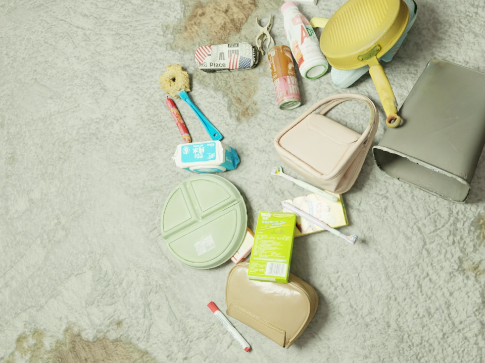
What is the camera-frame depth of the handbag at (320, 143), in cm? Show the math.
Edge pixels: (361, 94), (316, 186)
True size across the line of sight ≈ 22.7 cm
Size in the image = √((361 − 316)² + (186 − 94)²) = 102 px
Focal length ≈ 460 px
Distance from the camera = focal length × true size ÷ size in the image = 460 × 22.7 ÷ 102 = 102.4 cm
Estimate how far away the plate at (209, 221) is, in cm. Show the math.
Edge pixels: (204, 173), (204, 269)
True size across the line of sight ≈ 22.6 cm
Size in the image = 269 − 173 = 96 px
Distance from the camera = focal length × true size ÷ size in the image = 460 × 22.6 ÷ 96 = 108.3 cm
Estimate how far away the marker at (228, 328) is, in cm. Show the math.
Edge pixels: (209, 302), (250, 351)
True size across the line of sight ≈ 14.8 cm
Size in the image = √((250 − 209)² + (351 − 302)²) = 64 px
Distance from the camera = focal length × true size ÷ size in the image = 460 × 14.8 ÷ 64 = 106.4 cm
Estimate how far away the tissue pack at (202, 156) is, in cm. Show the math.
Edge pixels: (173, 160), (237, 154)
True size across the line of sight ≈ 15.4 cm
Size in the image = √((237 − 173)² + (160 − 154)²) = 64 px
Distance from the camera = focal length × true size ÷ size in the image = 460 × 15.4 ÷ 64 = 110.7 cm
